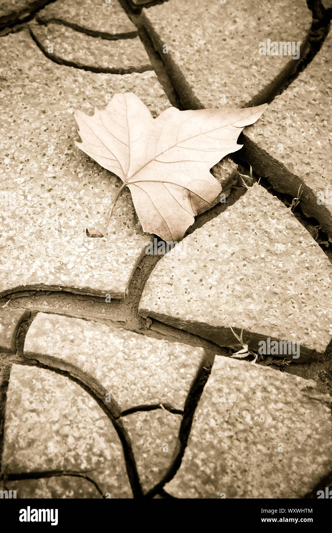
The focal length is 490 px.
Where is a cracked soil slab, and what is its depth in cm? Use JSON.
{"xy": [117, 359], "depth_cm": 36.7}
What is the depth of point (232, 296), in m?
0.39
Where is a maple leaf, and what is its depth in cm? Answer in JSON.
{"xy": [162, 157], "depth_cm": 39.4}
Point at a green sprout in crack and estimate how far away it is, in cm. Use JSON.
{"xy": [257, 355], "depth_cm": 38.3}
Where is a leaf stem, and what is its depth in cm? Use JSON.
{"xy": [112, 206], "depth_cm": 40.5}
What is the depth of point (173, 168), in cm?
39.1
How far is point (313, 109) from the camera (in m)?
0.45
